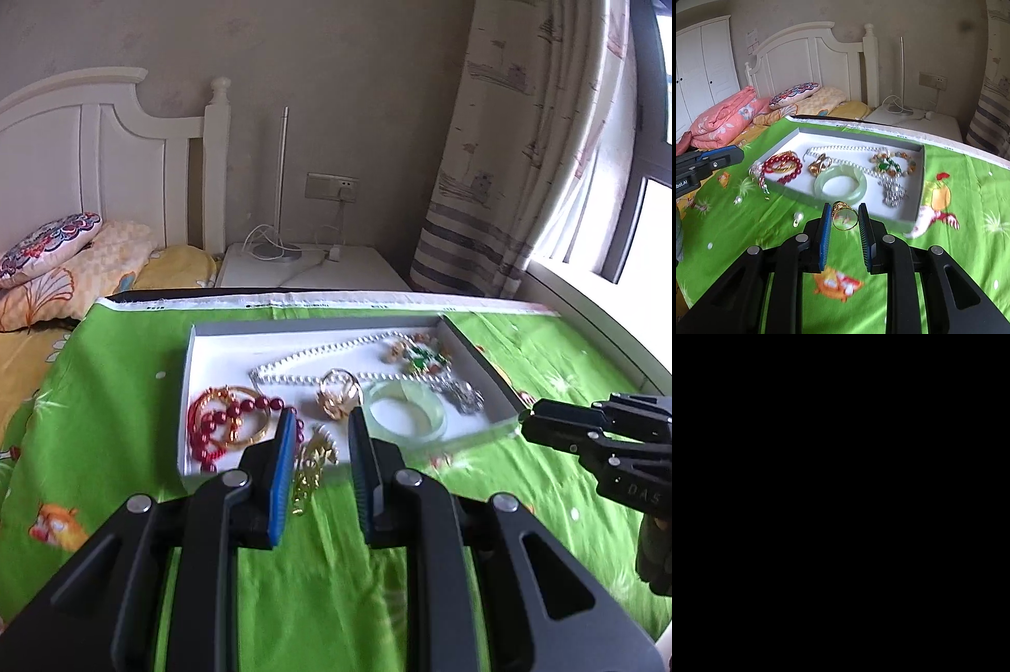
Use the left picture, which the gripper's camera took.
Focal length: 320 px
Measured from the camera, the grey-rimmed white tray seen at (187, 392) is 231 mm away.
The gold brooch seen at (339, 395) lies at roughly 259 mm from the camera.
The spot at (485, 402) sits 294 mm from the camera.
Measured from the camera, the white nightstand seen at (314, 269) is 879 mm away.
